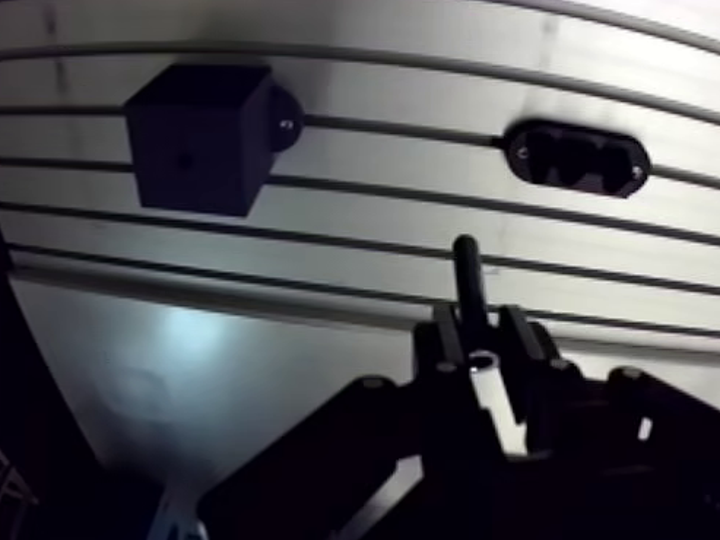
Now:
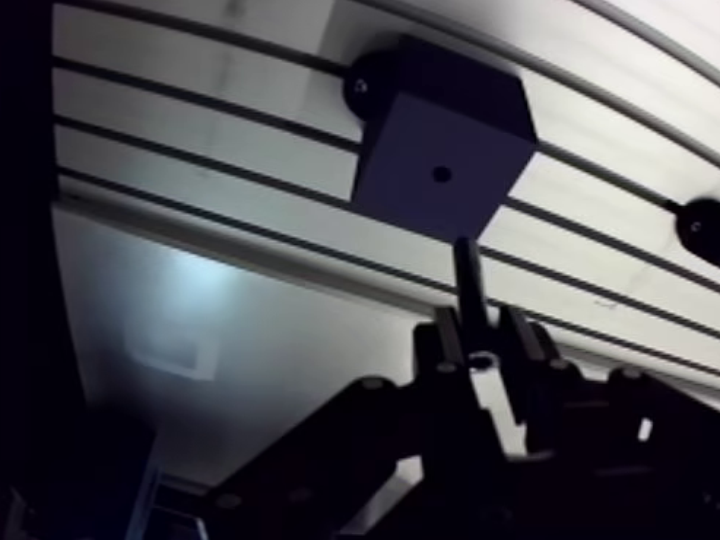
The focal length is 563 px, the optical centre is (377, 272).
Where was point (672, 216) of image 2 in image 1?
[498, 152]
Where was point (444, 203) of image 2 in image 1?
[202, 186]
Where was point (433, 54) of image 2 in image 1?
[184, 72]
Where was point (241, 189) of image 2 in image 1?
[123, 231]
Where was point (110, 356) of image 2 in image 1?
[97, 411]
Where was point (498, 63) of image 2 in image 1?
[247, 61]
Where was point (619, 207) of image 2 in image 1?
[433, 159]
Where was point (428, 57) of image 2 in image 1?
[178, 75]
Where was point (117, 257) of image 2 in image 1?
[64, 312]
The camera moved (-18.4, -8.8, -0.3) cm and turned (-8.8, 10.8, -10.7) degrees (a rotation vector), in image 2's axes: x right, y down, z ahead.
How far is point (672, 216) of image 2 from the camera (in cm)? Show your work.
Match in image 1: (498, 152)
Lens distortion: too large to triangulate
Depth by eye ≈ 36.8 cm
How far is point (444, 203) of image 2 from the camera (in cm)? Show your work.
Match in image 1: (202, 186)
Lens distortion: too large to triangulate
Depth by eye ≈ 29.3 cm
